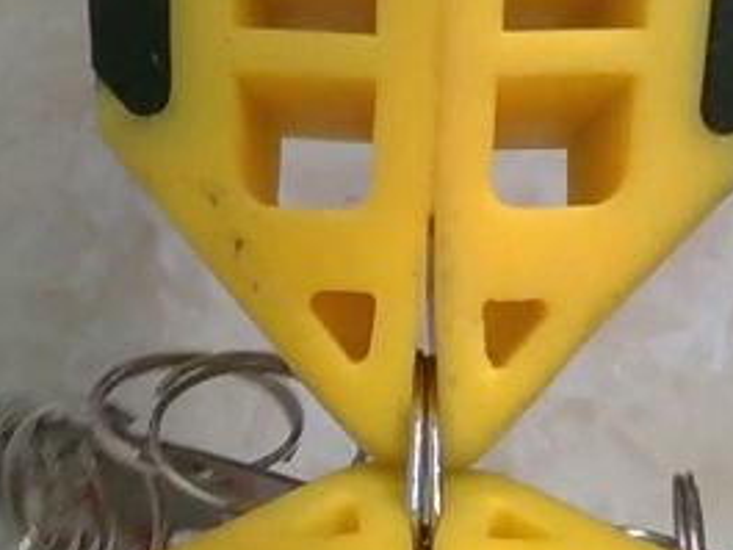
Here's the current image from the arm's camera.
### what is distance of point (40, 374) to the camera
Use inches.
15.1 in

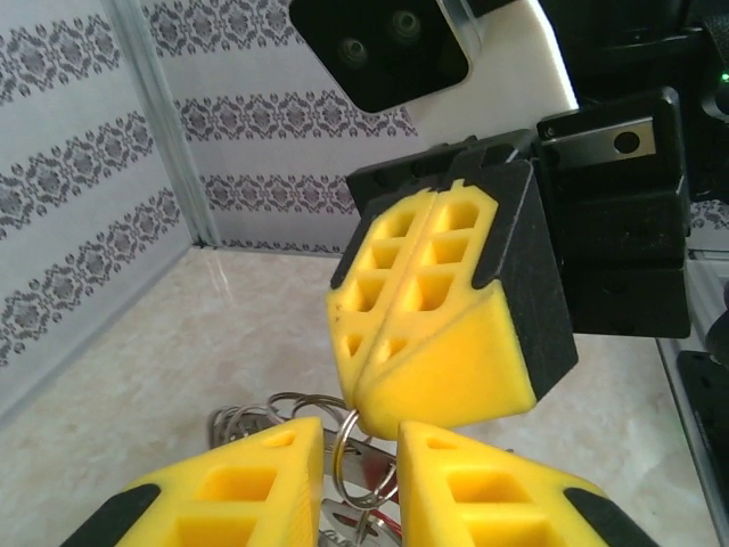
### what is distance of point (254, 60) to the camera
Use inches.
25.9 in

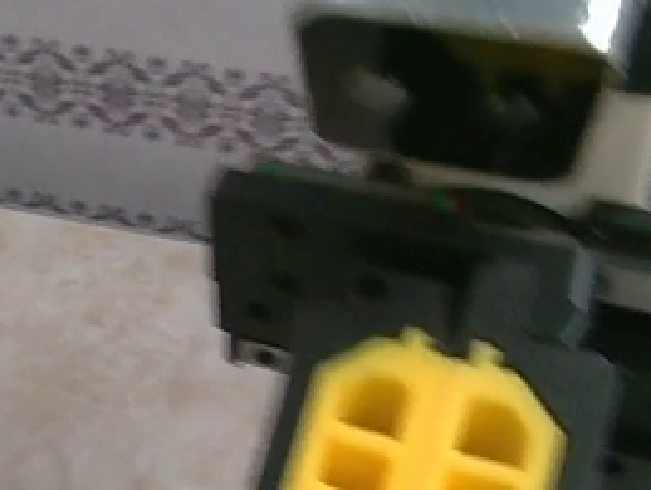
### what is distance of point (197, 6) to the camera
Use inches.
28.7 in

